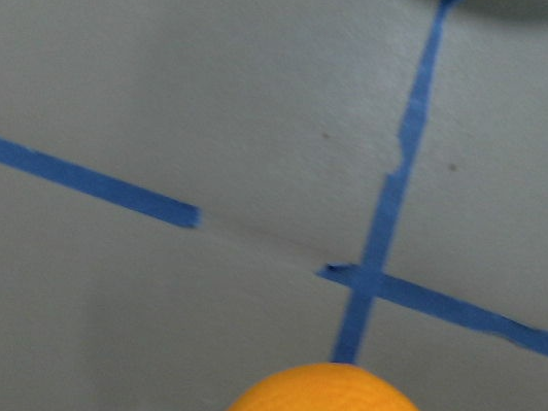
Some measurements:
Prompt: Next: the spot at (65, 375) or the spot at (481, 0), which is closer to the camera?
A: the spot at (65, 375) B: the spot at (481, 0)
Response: A

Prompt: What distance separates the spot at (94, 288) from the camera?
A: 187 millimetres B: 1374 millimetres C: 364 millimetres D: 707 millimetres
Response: A

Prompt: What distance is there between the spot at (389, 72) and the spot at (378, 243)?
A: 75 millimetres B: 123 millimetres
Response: A

